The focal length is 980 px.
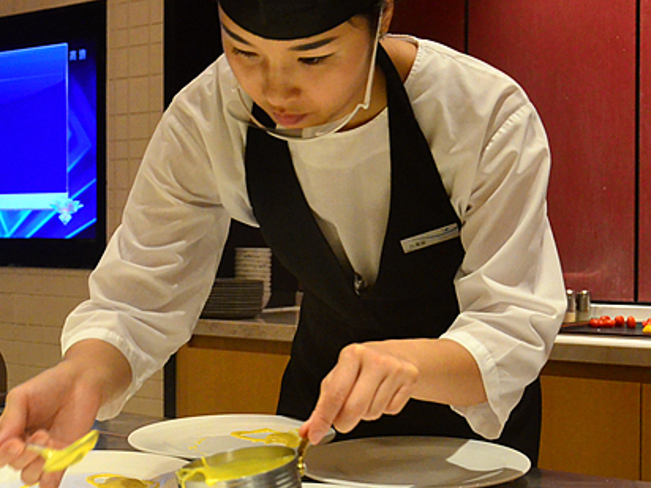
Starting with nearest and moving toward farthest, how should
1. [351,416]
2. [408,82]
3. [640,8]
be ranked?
[351,416] → [408,82] → [640,8]

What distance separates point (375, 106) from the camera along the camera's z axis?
4.69 ft

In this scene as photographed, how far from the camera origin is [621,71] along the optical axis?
316cm

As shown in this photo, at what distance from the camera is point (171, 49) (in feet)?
11.7

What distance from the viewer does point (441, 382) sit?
3.69ft

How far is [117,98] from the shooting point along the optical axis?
3.73 m

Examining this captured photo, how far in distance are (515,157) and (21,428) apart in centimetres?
71

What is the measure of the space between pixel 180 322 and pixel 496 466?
0.55 metres

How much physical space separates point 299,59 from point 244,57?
74mm

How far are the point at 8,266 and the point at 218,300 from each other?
1.32m

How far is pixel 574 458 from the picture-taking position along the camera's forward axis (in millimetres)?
2476

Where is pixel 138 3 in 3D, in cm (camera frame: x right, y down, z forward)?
(-70, -90, 366)

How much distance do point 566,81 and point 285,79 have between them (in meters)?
2.28

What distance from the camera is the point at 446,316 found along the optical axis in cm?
158

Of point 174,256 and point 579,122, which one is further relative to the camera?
point 579,122

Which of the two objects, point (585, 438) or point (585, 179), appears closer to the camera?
point (585, 438)

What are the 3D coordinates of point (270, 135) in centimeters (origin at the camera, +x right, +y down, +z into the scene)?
(-7, -15, 135)

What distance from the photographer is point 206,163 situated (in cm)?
151

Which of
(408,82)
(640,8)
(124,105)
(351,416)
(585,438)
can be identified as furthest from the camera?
(124,105)

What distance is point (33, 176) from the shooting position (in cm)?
395

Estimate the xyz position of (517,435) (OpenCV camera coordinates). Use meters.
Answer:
(0.31, 0.31, 1.59)

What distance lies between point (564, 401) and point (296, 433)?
4.27ft

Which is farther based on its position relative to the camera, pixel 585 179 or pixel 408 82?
pixel 585 179
